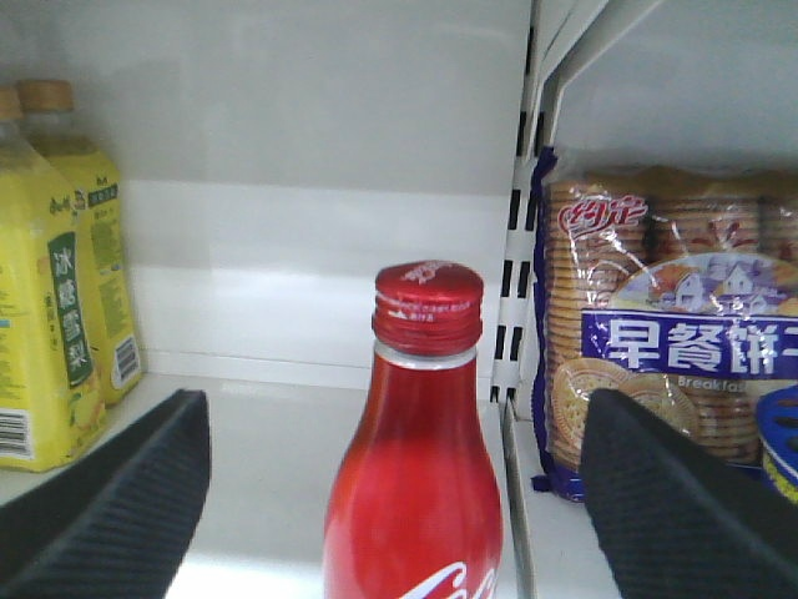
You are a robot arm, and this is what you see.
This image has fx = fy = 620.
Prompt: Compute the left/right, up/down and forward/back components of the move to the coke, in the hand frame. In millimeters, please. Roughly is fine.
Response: Right: 4mm, down: 38mm, forward: 21mm

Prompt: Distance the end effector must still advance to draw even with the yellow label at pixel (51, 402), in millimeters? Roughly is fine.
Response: Approximately 200mm

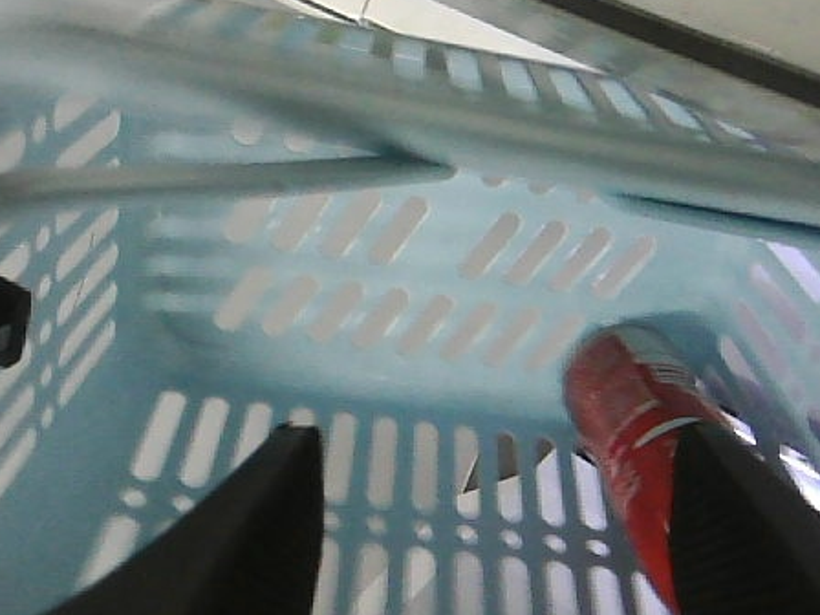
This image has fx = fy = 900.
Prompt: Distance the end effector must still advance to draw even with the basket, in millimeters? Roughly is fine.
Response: Approximately 214mm

